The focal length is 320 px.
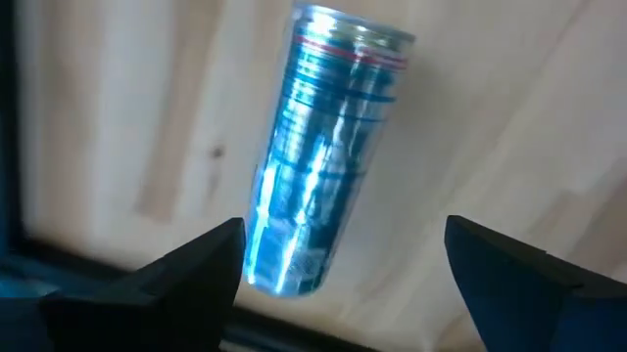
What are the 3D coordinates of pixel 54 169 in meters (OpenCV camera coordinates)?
(-0.164, -0.005, 0.197)

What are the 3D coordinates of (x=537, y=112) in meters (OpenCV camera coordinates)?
(0.114, -0.034, 0.161)

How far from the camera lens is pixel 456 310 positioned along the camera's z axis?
0.743 feet

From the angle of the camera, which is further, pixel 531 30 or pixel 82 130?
pixel 82 130

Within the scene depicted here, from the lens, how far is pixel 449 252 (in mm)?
102

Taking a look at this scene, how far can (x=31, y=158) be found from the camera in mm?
194

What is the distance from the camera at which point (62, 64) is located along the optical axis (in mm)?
166

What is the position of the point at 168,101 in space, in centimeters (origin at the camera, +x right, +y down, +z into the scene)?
(-8.0, -4.2, 17.1)

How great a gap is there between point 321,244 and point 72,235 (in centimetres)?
18.8

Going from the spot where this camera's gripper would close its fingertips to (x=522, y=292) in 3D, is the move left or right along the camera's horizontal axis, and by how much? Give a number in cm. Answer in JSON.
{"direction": "right", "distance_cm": 3.6}

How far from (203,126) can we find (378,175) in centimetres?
10.3

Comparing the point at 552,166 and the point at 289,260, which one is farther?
the point at 552,166

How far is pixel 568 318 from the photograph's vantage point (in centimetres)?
5.9

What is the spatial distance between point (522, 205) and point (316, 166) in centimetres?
13.6

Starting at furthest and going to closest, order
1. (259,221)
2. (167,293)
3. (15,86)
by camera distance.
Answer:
(15,86) > (259,221) > (167,293)

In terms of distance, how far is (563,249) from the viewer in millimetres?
197

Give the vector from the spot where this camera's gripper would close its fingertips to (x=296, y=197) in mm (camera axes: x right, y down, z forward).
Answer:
(-18, -11, 24)

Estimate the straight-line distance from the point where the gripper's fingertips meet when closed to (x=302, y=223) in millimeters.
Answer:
33

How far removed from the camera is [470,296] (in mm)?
90

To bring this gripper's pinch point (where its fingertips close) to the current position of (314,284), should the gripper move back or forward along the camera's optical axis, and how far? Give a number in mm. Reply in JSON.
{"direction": "forward", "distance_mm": 47}

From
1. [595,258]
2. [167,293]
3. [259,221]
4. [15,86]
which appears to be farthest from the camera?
[595,258]

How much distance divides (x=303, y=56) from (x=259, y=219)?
7.3cm

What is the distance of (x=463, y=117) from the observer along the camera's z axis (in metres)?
0.17

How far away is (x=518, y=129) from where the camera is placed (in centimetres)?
16.6

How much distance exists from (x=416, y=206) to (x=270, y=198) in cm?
9.7

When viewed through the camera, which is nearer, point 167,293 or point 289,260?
point 167,293

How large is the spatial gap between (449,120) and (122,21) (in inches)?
6.78
